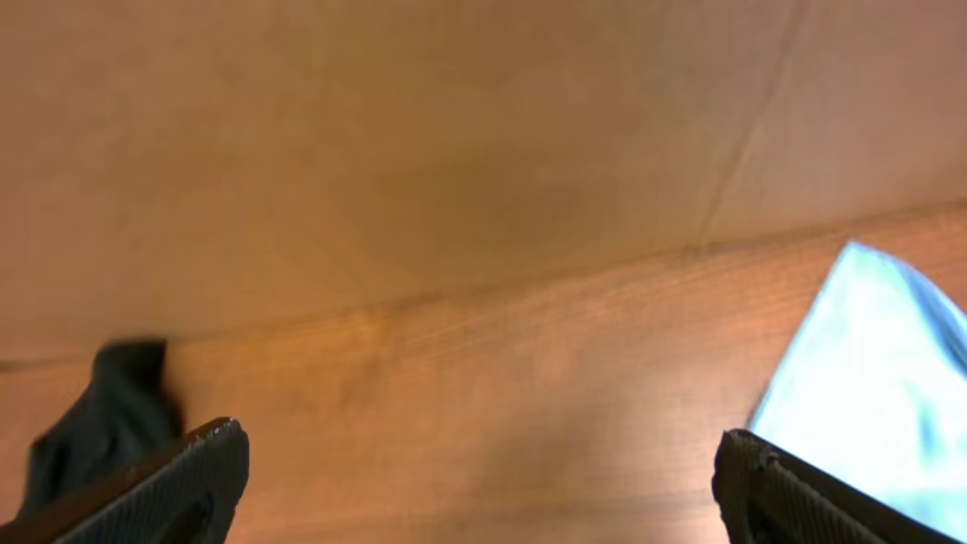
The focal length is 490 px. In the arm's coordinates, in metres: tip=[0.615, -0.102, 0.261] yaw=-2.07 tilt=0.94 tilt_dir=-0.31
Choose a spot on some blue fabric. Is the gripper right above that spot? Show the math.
Blue fabric: at (861, 410)
Spot straight below the gripper: (582, 495)
Gap right in the image ≈ 0.172 m
Gap up in the image ≈ 0.045 m
Image right, in the arm's axes = (cos(yaw), sin(yaw)) = (cos(-2.07), sin(-2.07)) = (-0.479, -0.878)
Image up, in the arm's axes = (-sin(yaw), cos(yaw)) = (0.878, -0.479)
Move = gap right × image right + gap up × image up = 0.172 × (-0.479, -0.878) + 0.045 × (0.878, -0.479) = (-0.043, -0.173) m
New position = tip + move = (0.615, -0.102) + (-0.043, -0.173) = (0.572, -0.275) m
Distance to move = √((-0.043)² + (-0.173)²) = 0.178 m
Lined up (within 0.02 m)? 0.178 ≥ 0.02, so no
